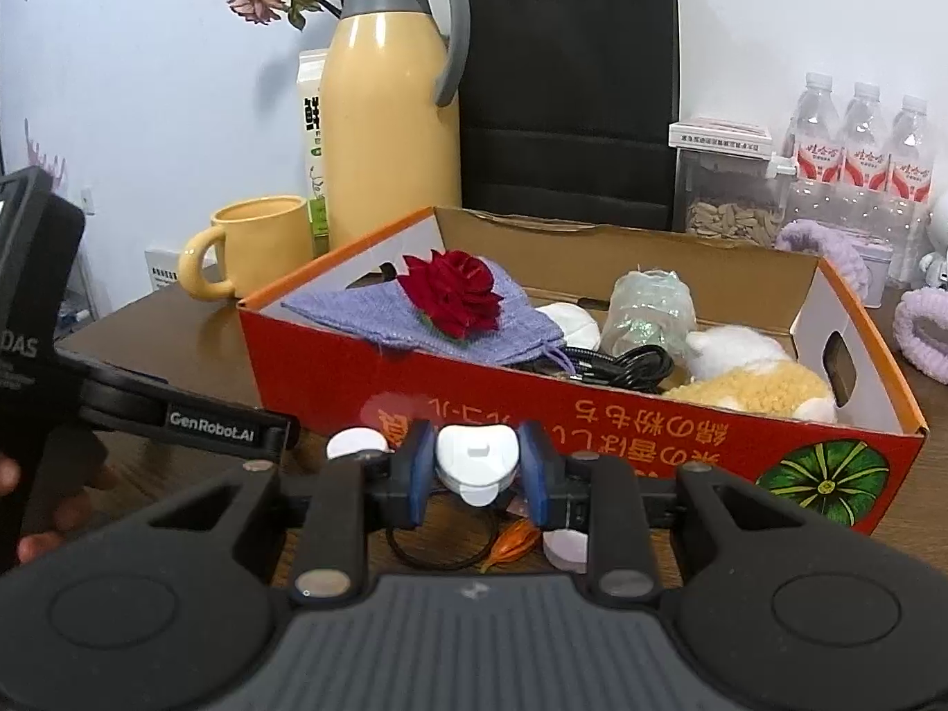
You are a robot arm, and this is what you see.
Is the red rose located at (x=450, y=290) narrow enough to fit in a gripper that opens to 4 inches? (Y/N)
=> Y
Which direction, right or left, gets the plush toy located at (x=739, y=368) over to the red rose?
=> left
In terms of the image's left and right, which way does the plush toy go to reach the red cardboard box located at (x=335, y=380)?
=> left
